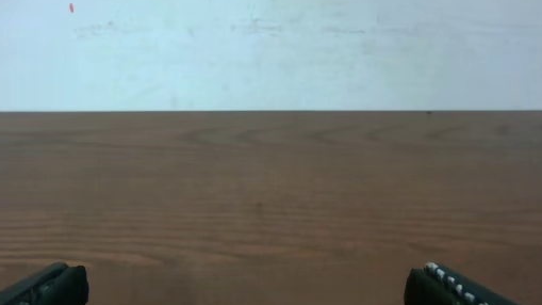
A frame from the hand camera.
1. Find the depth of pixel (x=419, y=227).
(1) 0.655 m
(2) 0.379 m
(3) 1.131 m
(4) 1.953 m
2
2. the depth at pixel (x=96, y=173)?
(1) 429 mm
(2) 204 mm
1
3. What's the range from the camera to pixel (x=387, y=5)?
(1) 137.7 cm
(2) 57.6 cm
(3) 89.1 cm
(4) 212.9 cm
2
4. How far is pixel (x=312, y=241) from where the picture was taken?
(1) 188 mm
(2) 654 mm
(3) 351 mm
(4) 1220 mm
3
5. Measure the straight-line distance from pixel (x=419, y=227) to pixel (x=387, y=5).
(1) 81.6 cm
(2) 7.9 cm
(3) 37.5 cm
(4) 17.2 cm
3
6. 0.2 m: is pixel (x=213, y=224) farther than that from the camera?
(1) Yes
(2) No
1
